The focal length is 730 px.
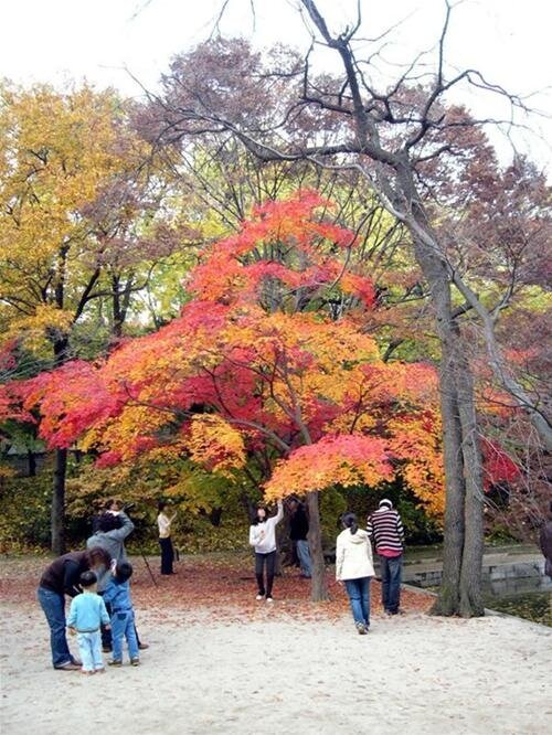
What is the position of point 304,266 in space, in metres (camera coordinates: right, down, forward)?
(0.52, -1.88, 13.67)

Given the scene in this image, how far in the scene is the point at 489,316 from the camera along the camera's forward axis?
795cm

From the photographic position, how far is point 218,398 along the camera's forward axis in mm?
12609

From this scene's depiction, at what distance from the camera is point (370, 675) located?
722 cm

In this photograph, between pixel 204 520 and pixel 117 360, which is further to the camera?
pixel 204 520

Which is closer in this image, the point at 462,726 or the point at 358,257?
the point at 462,726

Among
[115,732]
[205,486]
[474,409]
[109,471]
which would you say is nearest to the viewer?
[115,732]

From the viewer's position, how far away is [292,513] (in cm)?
1488

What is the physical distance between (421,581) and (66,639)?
933 centimetres

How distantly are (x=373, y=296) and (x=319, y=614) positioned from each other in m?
6.37

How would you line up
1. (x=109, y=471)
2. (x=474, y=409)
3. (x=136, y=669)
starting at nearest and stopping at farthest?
(x=136, y=669) < (x=474, y=409) < (x=109, y=471)

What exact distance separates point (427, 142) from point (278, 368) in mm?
6567

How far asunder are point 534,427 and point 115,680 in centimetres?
459

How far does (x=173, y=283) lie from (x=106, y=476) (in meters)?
5.32

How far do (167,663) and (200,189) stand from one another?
11.8 metres

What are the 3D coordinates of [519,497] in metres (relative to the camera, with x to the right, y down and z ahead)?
(4.30, 2.29, 12.97)

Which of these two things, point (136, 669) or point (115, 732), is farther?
point (136, 669)

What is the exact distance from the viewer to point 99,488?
18.6m

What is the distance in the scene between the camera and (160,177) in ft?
59.3

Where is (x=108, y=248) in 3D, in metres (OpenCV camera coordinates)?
(-3.80, -2.69, 16.67)

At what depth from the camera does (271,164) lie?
16.7 metres

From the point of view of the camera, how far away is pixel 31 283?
1752 centimetres

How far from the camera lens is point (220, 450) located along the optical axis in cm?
1199
